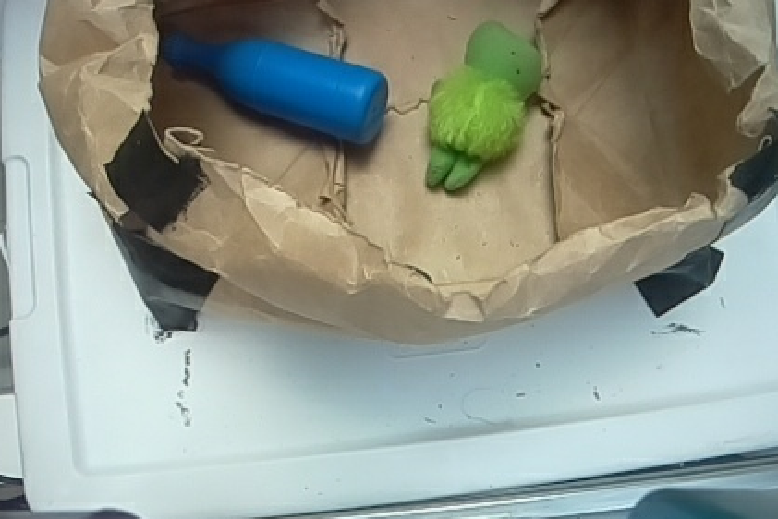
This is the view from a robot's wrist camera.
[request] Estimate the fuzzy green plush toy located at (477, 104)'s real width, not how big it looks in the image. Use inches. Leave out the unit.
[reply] 1.7
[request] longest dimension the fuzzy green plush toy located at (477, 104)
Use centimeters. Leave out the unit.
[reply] 7.6
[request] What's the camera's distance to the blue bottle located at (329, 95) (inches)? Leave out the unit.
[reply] 10.5
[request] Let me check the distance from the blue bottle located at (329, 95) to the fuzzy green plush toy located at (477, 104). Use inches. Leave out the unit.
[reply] 2.6
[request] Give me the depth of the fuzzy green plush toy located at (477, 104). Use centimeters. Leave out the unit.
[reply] 27.1
